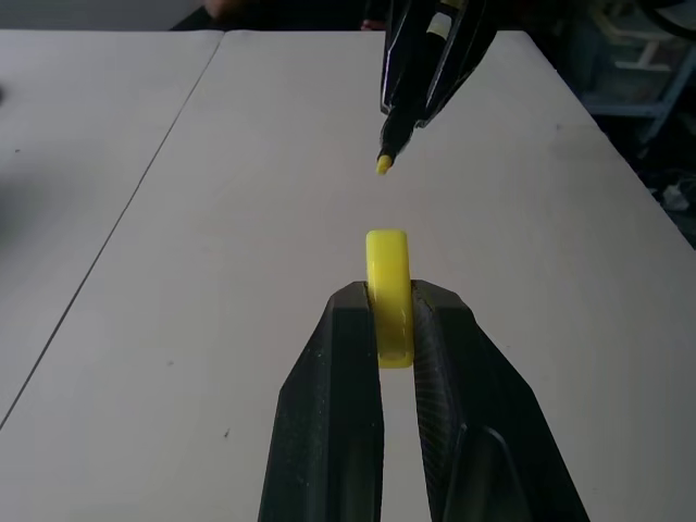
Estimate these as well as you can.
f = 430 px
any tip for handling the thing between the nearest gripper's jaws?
keep a gentle, steady grip

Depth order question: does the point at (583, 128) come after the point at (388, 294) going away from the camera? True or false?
True

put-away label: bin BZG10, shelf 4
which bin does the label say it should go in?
bin BZG10

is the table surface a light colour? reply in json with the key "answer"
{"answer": "yes"}

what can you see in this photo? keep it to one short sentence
two dark grippers over a white table, one holding a yellow piece and the other a dark pen-like thing with a yellow tip.

